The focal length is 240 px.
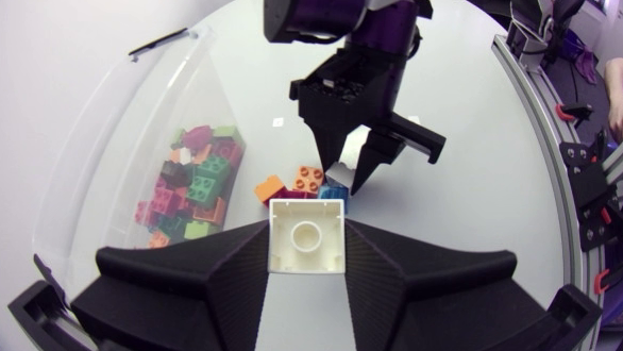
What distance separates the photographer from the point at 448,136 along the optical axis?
287 millimetres

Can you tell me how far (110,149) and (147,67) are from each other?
0.392 feet

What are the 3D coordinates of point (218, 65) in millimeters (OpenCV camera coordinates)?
(-204, -239, 460)

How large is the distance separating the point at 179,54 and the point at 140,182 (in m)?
0.178

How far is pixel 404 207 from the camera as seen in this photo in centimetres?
25.8

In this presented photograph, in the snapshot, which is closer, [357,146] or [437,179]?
[437,179]

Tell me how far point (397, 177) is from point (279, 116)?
19.2 cm

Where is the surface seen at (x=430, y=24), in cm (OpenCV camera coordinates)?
(26.9, -33.0, 41.4)

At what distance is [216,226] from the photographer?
0.264m

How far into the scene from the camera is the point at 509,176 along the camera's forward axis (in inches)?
9.56

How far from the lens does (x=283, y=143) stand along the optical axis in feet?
1.076

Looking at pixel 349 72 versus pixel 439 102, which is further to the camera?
pixel 439 102

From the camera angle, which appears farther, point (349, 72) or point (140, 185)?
point (349, 72)

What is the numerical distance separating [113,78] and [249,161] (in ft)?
0.779

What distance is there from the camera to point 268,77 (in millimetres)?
403

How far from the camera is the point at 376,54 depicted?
0.157 m

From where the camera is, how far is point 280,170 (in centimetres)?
30.9

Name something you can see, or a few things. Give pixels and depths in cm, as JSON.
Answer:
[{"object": "square white plastic brick", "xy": [307, 237], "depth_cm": 10.2}]
